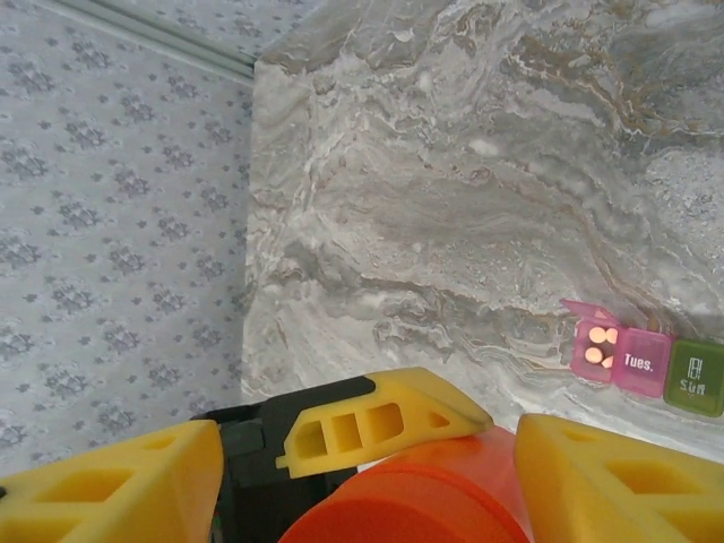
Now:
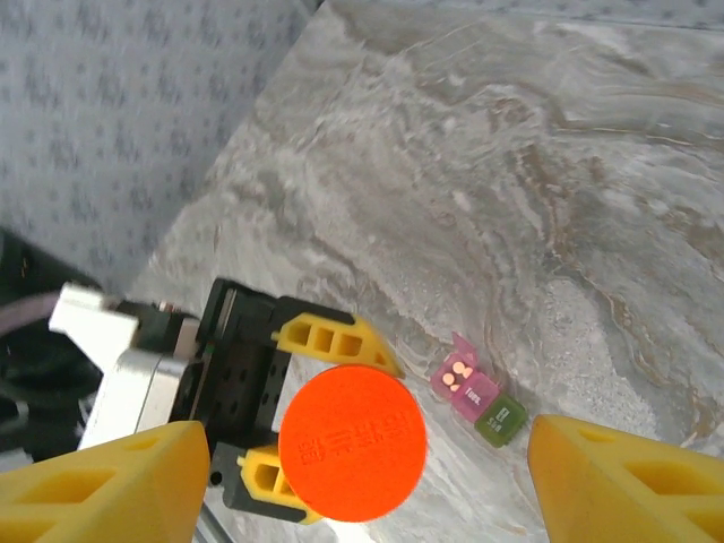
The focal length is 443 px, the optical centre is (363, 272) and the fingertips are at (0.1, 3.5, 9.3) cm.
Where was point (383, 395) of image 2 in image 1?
out of view
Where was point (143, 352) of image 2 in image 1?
out of view
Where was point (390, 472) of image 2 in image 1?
out of view
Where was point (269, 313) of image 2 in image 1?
[261, 436]
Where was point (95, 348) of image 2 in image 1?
out of view
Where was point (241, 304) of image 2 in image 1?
[228, 441]
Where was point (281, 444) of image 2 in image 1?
out of view
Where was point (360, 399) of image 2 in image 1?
out of view
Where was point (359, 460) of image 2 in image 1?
out of view
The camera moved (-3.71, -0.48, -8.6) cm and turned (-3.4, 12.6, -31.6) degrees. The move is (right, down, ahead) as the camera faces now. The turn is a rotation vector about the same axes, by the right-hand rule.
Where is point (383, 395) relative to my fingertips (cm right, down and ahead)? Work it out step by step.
Match in image 1: out of view, so can't triangulate
Depth by eye ~ 14.8 cm
Right of the camera = (x - centre x) * depth / focal length = (383 - 363) * 14.8 / 443 = 0.7 cm
Down from the camera = (y - centre y) * depth / focal length = (395 - 272) * 14.8 / 443 = 4.1 cm
From the fingertips = (right, down, depth) - fingertips = (0.7, 4.1, 14.8) - (0.1, 3.5, 9.3) = (0.6, 0.6, 5.5) cm
Would closing now pinch that exact spot? no
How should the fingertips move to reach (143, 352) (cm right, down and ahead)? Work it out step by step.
Match in image 1: out of view, so can't triangulate
Depth by eye ~ 15.5 cm
Right of the camera = (x - centre x) * depth / focal length = (143 - 363) * 15.5 / 443 = -7.7 cm
Down from the camera = (y - centre y) * depth / focal length = (352 - 272) * 15.5 / 443 = 2.8 cm
From the fingertips = (right, down, depth) - fingertips = (-7.7, 2.8, 15.5) - (0.1, 3.5, 9.3) = (-7.8, -0.7, 6.2) cm
Would closing now pinch that exact spot? no
